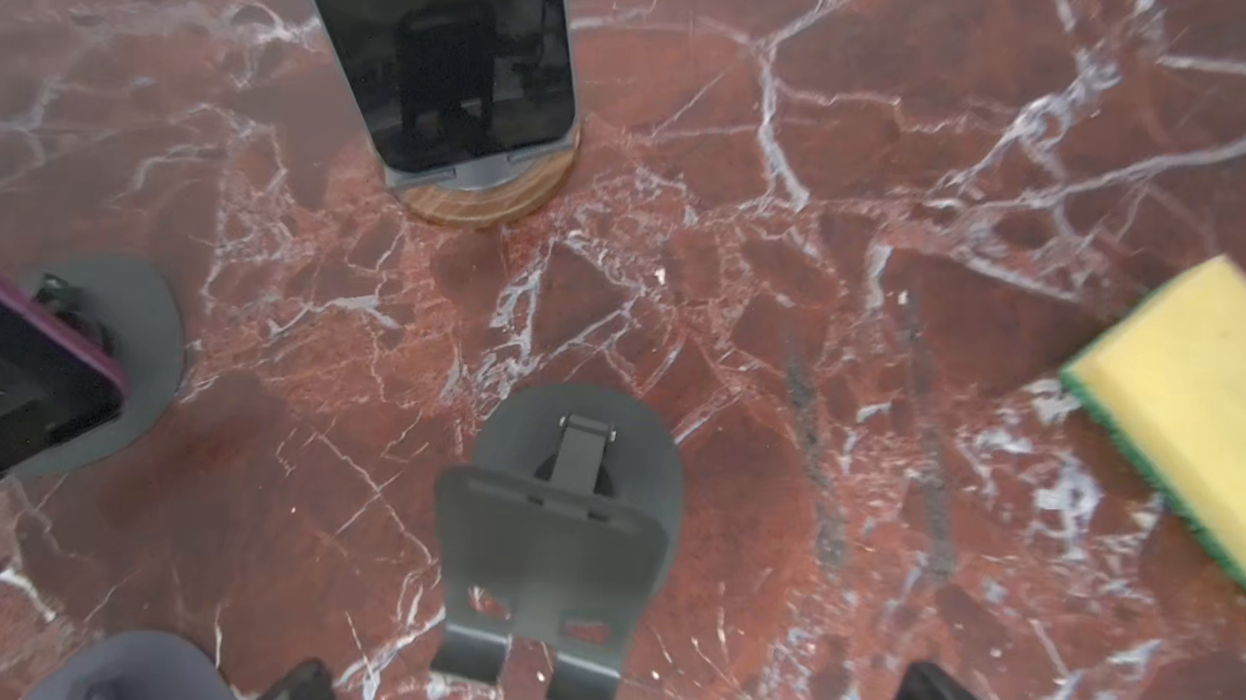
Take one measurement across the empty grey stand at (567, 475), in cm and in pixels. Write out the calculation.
Real span ~ 9.0 cm
Opposite edges: (521, 638), (593, 386)
Apparent span = sqrt((593 - 521)**2 + (638 - 386)**2) = 262 px
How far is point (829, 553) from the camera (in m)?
0.21
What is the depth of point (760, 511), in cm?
21.5
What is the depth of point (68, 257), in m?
0.23
